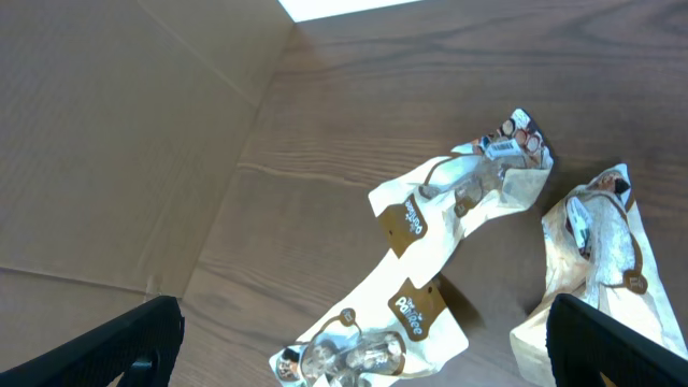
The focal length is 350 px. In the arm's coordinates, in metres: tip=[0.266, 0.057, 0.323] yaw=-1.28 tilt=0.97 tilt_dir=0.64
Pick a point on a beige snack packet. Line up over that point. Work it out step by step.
Beige snack packet: pixel (478, 184)
Where the gripper would land: (485, 345)
Gap right in the picture ≈ 0.021 m
Gap up in the picture ≈ 0.171 m
Picture right, in the arm's axes = (cos(yaw), sin(yaw)) = (cos(-1.28), sin(-1.28)) = (0.287, -0.958)
Picture up, in the arm's axes = (-sin(yaw), cos(yaw)) = (0.958, 0.287)
Move = gap right * picture right + gap up * picture up = 0.021 * (0.287, -0.958) + 0.171 * (0.958, 0.287) = (0.170, 0.029) m
Target = tip + move = (0.266, 0.057) + (0.170, 0.029) = (0.436, 0.086) m
Distance to move = sqrt(0.170^2 + 0.029^2) = 0.172 m
Lined up to begin with (within 0.02 m)? 0.172 >= 0.02, so no
